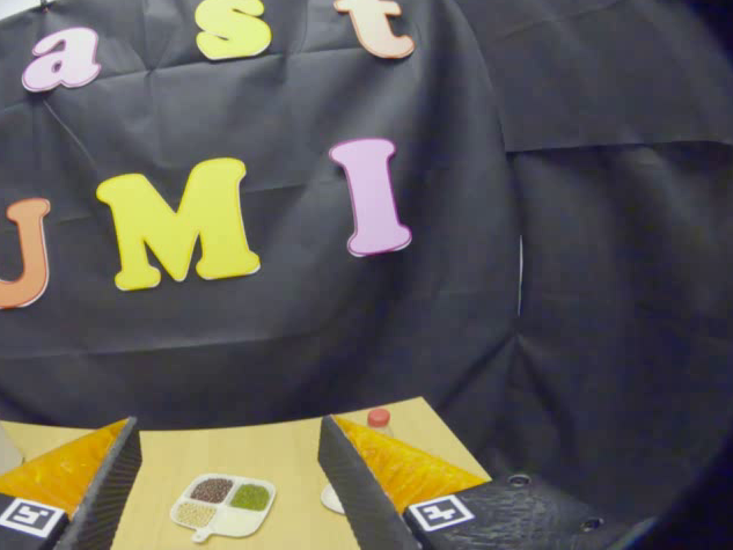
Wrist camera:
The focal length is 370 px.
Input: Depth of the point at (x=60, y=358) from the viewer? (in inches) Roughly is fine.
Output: The camera is 25 inches from the point at (x=60, y=358).
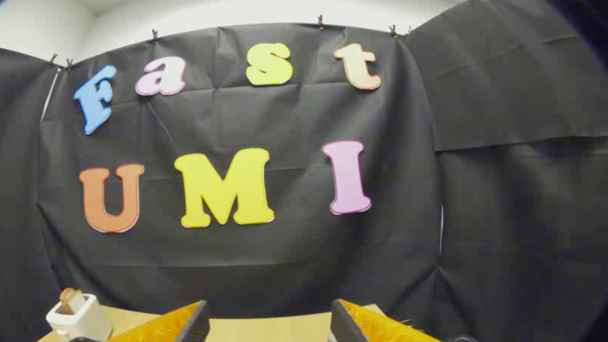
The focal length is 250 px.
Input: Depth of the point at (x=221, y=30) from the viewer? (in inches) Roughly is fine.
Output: The camera is 35 inches from the point at (x=221, y=30).
